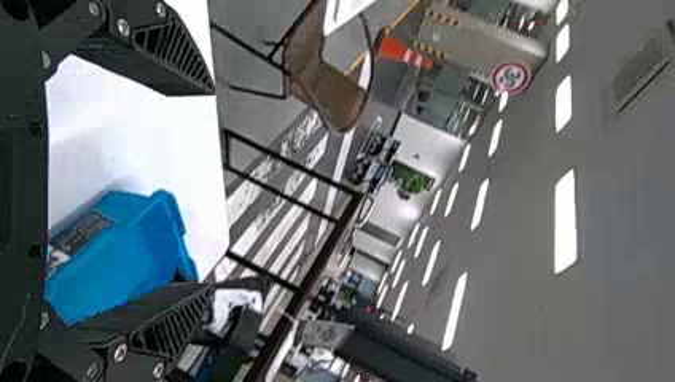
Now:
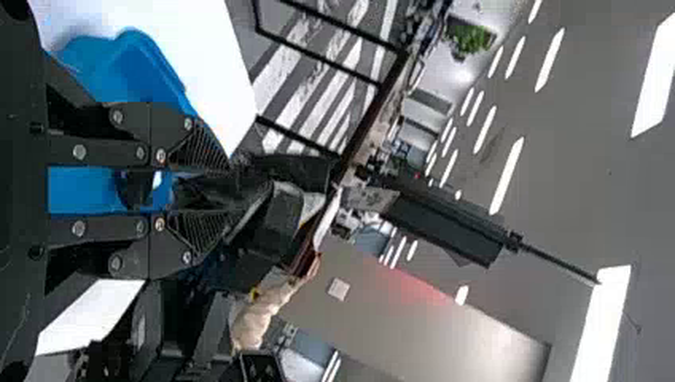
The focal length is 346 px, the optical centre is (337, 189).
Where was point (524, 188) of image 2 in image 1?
[473, 322]
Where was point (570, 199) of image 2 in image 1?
[516, 334]
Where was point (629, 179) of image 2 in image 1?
[562, 314]
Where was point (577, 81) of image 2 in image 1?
[504, 223]
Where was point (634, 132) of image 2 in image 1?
[557, 269]
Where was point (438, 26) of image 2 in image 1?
[385, 169]
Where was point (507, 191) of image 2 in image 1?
[456, 326]
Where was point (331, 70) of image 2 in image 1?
[288, 204]
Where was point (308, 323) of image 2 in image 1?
out of view
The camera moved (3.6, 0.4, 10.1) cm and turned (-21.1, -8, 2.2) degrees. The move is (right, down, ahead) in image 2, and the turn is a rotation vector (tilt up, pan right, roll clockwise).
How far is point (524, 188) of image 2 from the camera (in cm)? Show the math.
Same point in image 1: (473, 322)
Lens distortion: small
Without the rotation = (473, 322) rotated by (21.1, 8, -2.2) degrees = (524, 186)
Parallax in y = 186 − 188 = -2 px, too small to triangulate
Depth ≈ 428.4 cm
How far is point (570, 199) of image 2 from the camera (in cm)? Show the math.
Same point in image 1: (516, 334)
Lens distortion: small
Without the rotation = (516, 334) rotated by (21.1, 8, -2.2) degrees = (568, 197)
Parallax in x = 568 − 570 = -2 px, too small to triangulate
Depth ≈ 321.9 cm
